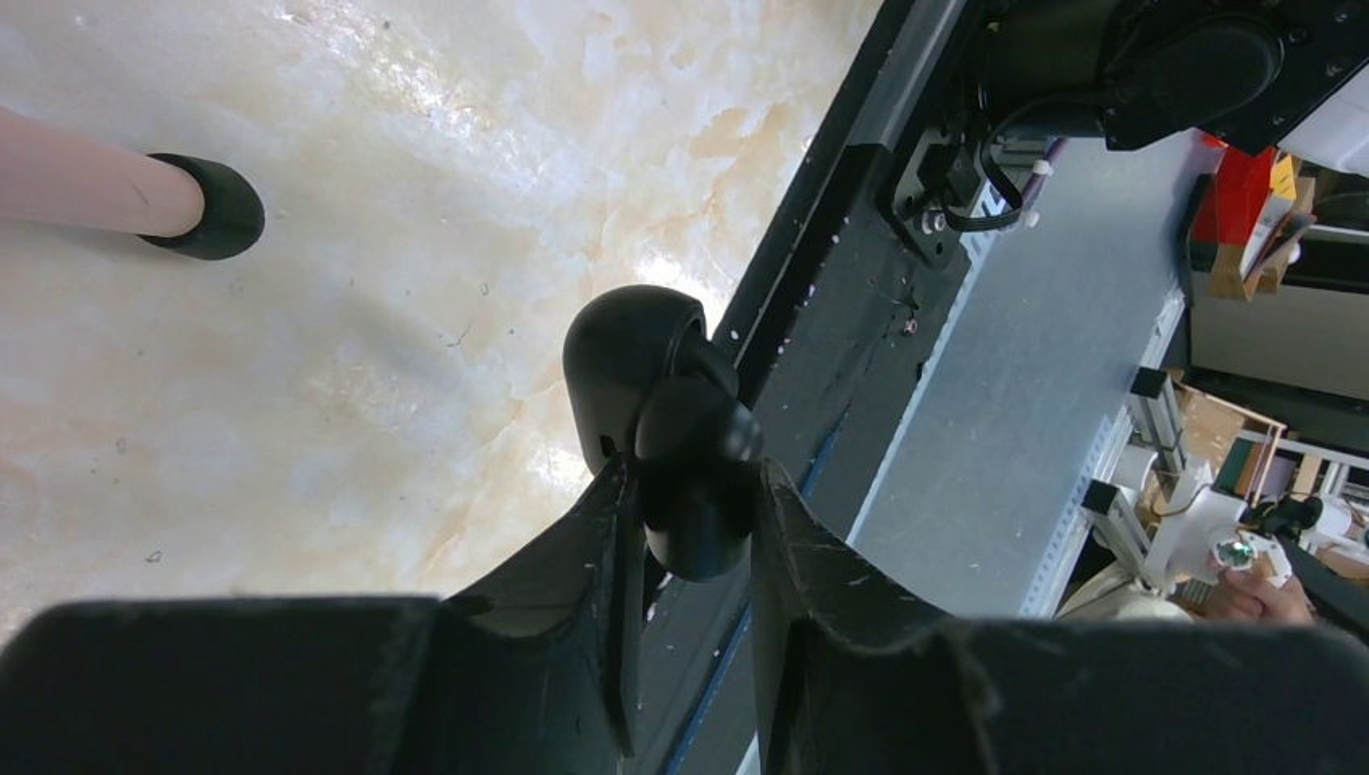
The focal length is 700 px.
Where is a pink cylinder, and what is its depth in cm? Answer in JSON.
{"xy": [78, 181], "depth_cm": 9.7}
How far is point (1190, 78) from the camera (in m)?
0.257
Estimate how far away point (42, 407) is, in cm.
14.2
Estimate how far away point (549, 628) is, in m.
0.063
